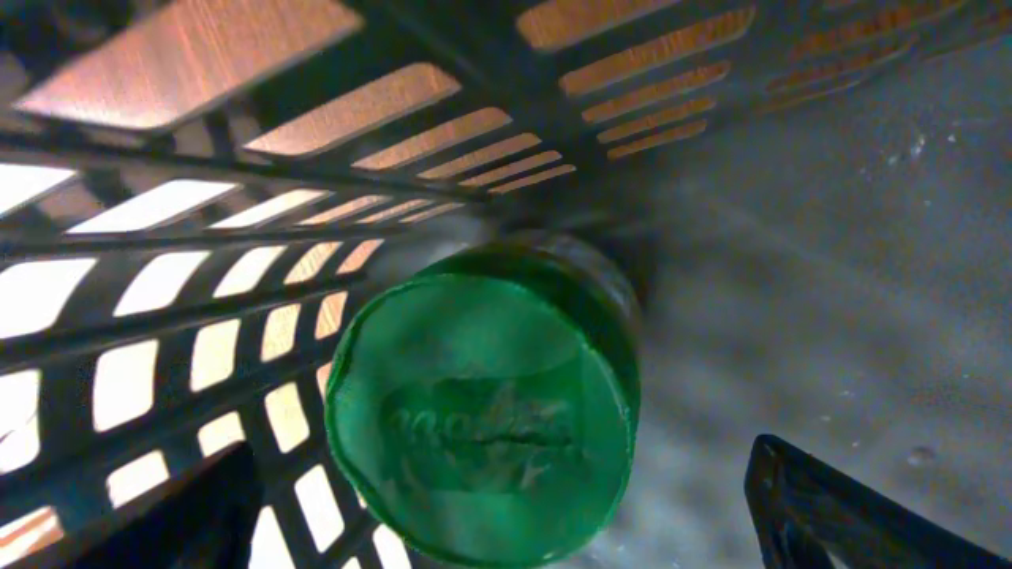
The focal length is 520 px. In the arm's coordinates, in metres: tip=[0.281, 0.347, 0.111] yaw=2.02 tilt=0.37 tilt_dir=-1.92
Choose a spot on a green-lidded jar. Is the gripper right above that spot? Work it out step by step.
Green-lidded jar: at (483, 389)
Spot straight below the gripper: (513, 446)
Error right in the picture ≈ -0.007 m
Error up in the picture ≈ 0.011 m
Picture right, in the arm's axes = (cos(yaw), sin(yaw)) = (cos(2.02), sin(2.02)) = (-0.434, 0.901)
Picture up, in the arm's axes = (-sin(yaw), cos(yaw)) = (-0.901, -0.434)
Move = error right × picture right + error up × picture up = -0.007 × (-0.434, 0.901) + 0.011 × (-0.901, -0.434) = (-0.007, -0.011) m
New position = tip + move = (0.281, 0.347) + (-0.007, -0.011) = (0.274, 0.336) m
Distance to move = √((-0.007)² + (-0.011)²) = 0.013 m
Lined up (within 0.02 m)? 0.013 < 0.02, so yes
